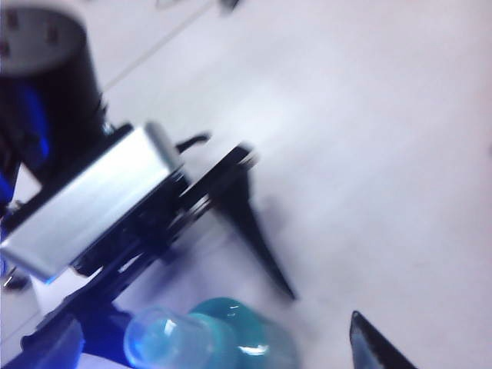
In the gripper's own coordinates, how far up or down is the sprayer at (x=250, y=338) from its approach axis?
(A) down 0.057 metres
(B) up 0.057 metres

A

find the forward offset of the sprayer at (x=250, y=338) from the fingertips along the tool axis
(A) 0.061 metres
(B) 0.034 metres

B

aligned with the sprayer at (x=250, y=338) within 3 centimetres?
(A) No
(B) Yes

A

